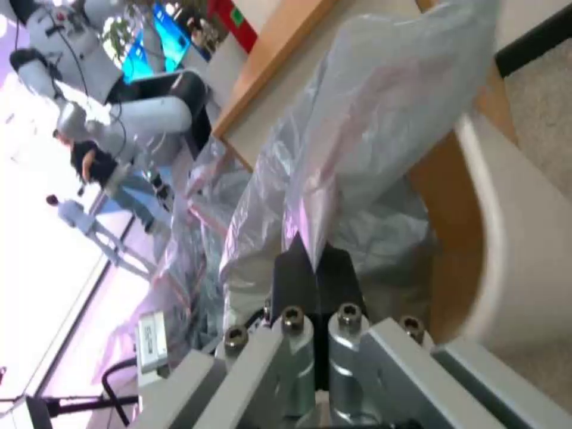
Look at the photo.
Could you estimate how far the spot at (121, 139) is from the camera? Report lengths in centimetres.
144.5
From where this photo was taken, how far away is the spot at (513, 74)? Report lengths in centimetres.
65.5
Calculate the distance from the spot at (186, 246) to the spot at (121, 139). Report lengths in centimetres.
66.7
